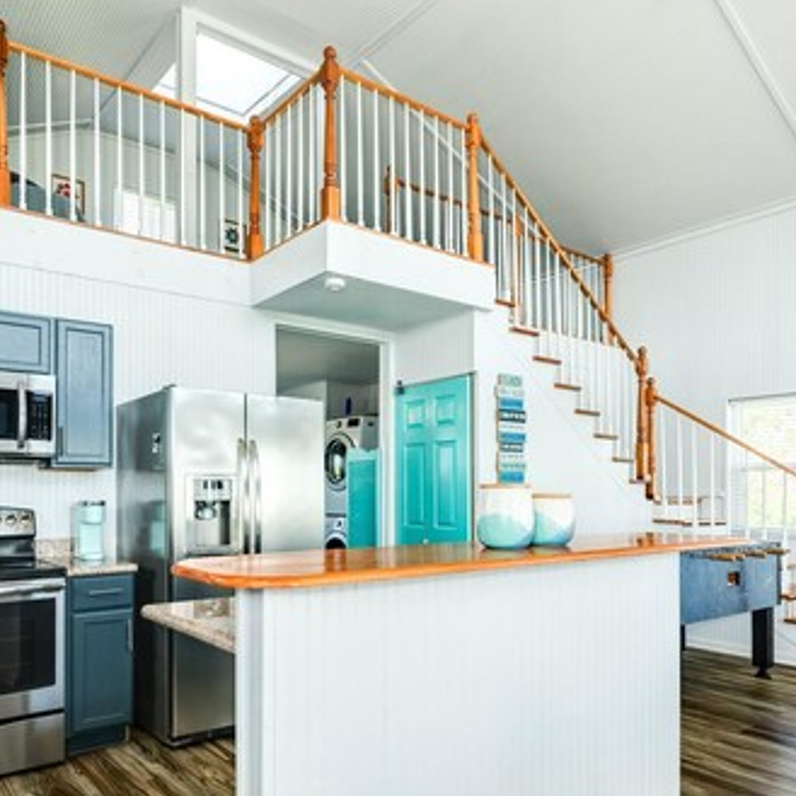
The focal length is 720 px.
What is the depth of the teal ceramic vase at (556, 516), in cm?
223.4
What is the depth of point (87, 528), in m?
3.912
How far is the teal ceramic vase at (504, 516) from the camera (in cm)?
214.6
